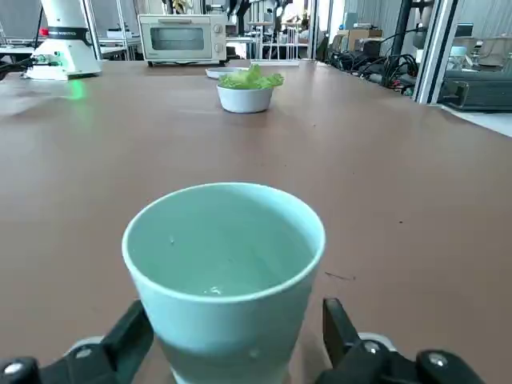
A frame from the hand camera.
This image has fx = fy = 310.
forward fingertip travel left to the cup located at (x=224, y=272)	1.2 cm.
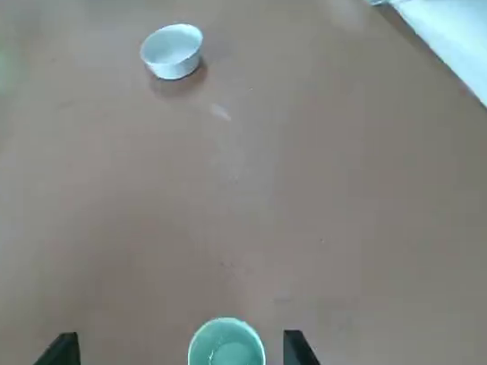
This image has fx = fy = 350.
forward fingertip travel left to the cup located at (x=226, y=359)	22.3 cm.
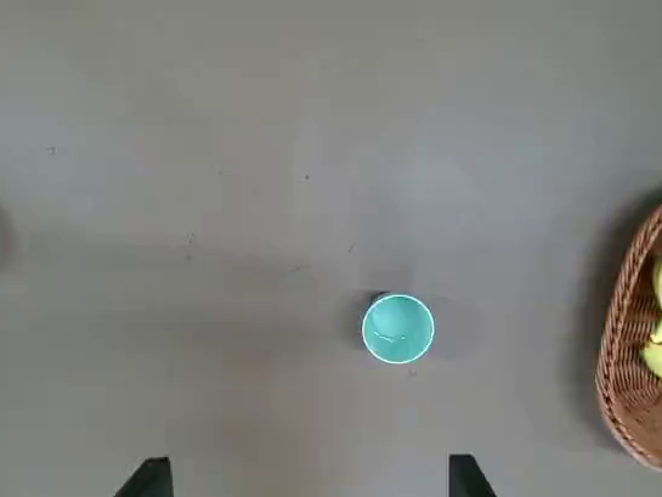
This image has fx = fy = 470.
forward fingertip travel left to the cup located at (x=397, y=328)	40.8 cm.
